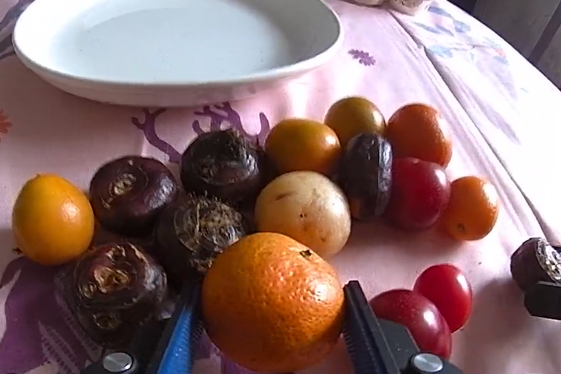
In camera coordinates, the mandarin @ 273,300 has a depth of 10.3 centimeters.
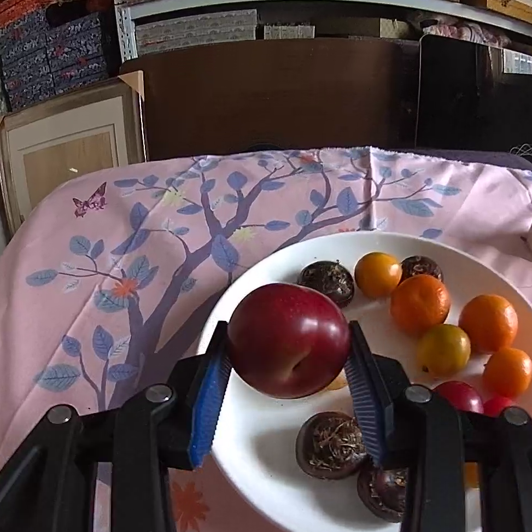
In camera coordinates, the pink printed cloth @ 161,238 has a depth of 34.4 centimeters.
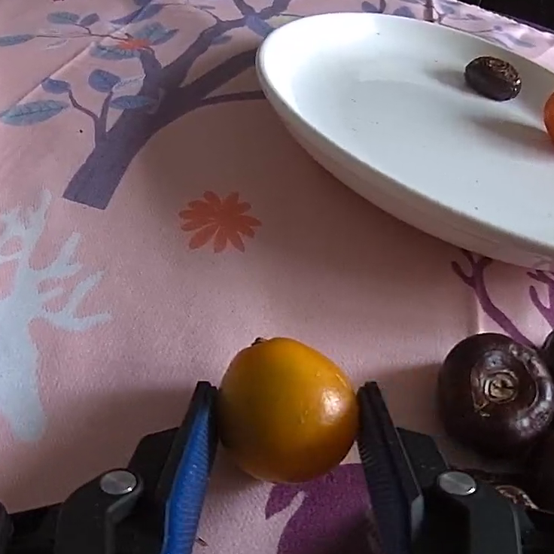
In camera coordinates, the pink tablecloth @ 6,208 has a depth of 17.5 centimeters.
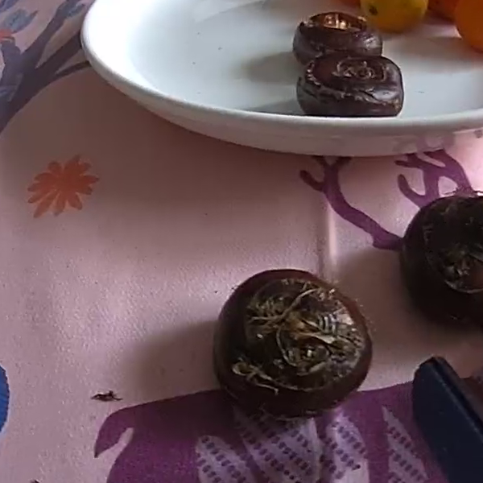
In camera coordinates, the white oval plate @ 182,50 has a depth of 25.1 centimeters.
